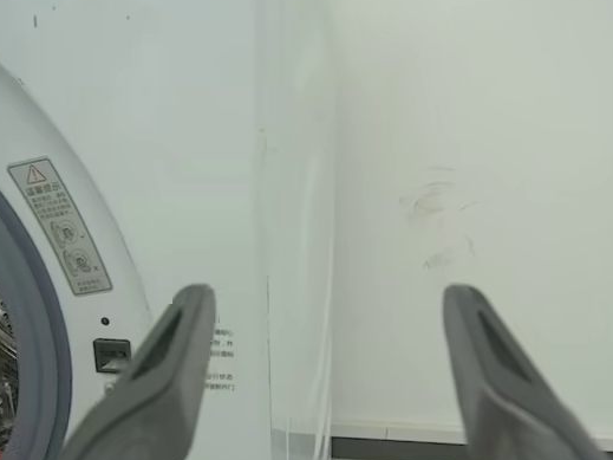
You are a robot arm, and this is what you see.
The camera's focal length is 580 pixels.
Camera distance of the point at x=428, y=115? Give it in metres. Answer: 0.895 m
Range to the point at x=369, y=49? Give it in metres. Answer: 0.887 m
Please tell me whether the point at x=129, y=4 or the point at x=119, y=259 is farther from the camera. Answer: the point at x=119, y=259
Could you tell me how far apart the point at x=129, y=4 and the point at x=383, y=135 really are? Give it in metres. Answer: 0.659 m
Measure the point at x=428, y=115 to the point at x=369, y=49, straight line. Give it in metres. Answer: 0.132 m
What's the camera depth reading for the point at x=444, y=446? Give it in metres. Answer: 1.003 m
